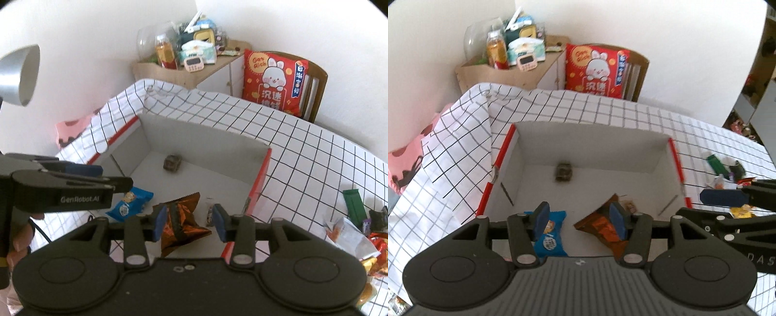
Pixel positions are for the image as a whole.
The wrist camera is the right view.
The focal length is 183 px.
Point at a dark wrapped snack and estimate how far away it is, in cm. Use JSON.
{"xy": [564, 171], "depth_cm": 33.1}
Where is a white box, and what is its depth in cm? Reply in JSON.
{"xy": [589, 143], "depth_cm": 31.8}
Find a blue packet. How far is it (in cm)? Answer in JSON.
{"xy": [550, 239], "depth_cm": 23.7}
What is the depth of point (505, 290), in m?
0.042
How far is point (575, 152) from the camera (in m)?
0.332
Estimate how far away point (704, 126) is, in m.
0.498
